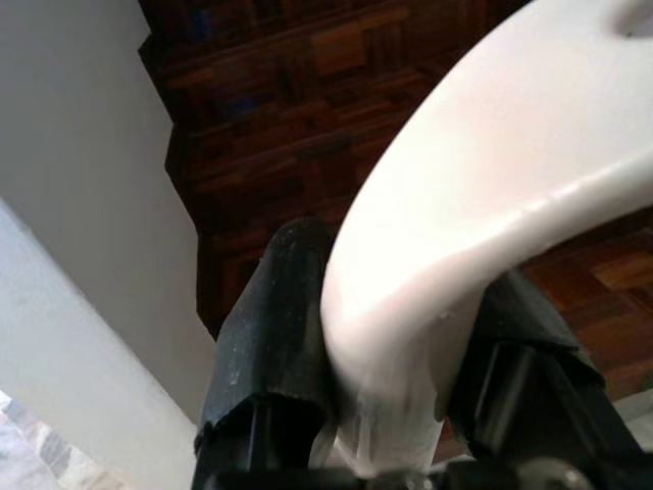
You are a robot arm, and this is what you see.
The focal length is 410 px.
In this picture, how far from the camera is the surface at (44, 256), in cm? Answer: It's about 38.1 centimetres away.
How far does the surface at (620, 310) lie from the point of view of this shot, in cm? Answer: It's 76.6 centimetres away.
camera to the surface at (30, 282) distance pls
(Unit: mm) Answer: Approximately 385 millimetres.
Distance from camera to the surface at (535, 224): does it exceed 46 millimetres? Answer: yes
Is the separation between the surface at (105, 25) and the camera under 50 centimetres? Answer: no
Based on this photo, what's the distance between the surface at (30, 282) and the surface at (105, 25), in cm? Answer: About 64.9 centimetres, straight-line.
